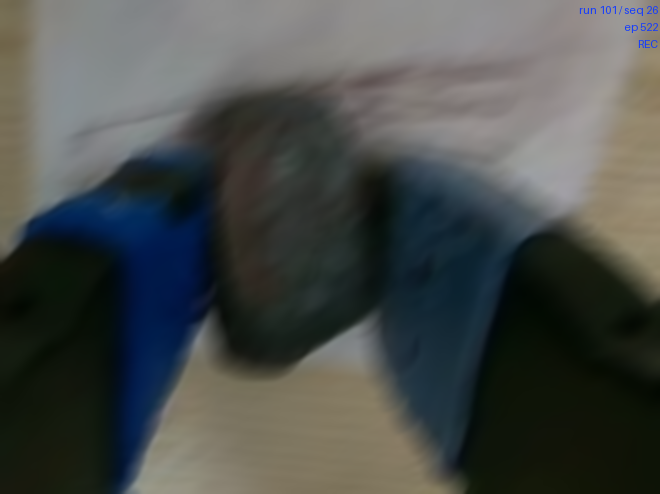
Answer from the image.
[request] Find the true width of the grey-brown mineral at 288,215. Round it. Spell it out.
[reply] Two centimetres
